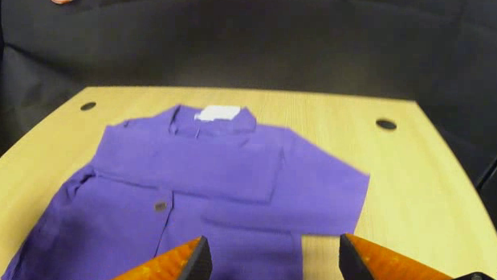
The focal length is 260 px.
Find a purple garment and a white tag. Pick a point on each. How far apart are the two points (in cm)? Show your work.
Purple garment: at (188, 178), depth ≈ 38.9 cm
White tag: at (217, 111), depth ≈ 58.5 cm
Offset in the image plane ≈ 13.7 cm
Depth offset = 58.5 − 38.9 = 19.6 cm
Distance = √(offset in the image plane² + depth offset²) = √(13.7² + 19.6²) = 23.9 cm
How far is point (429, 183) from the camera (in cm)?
39.5
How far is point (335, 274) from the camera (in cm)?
25.7
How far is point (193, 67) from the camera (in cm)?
65.9
